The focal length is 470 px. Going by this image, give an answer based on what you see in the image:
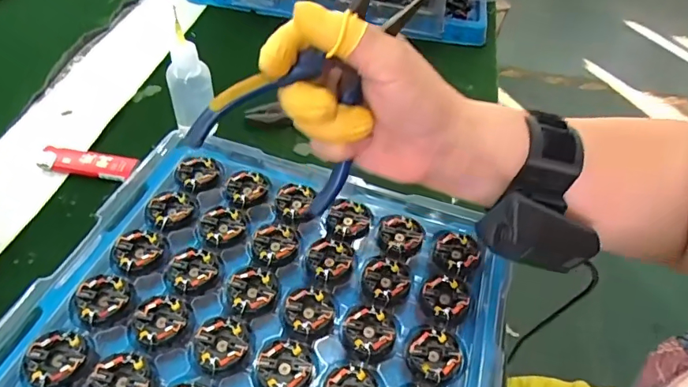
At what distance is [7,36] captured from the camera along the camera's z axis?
541 millimetres

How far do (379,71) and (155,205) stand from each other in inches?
7.55

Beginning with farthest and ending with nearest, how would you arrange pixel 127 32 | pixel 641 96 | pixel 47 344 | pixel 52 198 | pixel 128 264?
pixel 641 96 > pixel 127 32 > pixel 52 198 > pixel 128 264 > pixel 47 344

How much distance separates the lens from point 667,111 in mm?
1836

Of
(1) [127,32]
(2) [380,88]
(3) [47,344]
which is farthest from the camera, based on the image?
(1) [127,32]

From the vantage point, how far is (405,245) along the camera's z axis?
325mm

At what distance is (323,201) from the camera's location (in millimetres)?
287

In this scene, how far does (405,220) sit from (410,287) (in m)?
0.054

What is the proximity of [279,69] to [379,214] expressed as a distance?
0.144 metres

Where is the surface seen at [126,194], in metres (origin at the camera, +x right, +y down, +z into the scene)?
(-0.151, 0.001, 0.327)

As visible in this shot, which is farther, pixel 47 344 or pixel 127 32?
pixel 127 32

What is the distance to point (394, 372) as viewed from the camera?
273mm

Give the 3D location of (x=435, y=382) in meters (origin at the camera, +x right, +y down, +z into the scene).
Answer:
(0.052, 0.107, 0.266)

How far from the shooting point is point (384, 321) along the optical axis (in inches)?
11.42

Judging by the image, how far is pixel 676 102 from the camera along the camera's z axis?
1844 mm

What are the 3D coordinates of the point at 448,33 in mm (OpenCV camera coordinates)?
(122, -187, 551)

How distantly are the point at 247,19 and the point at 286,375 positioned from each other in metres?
0.448

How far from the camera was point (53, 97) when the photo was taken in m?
0.449

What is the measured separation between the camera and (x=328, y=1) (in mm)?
524

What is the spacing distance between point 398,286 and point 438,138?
0.105 m

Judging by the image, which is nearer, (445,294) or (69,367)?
(69,367)

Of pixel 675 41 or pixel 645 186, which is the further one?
pixel 675 41

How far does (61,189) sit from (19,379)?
17.2cm
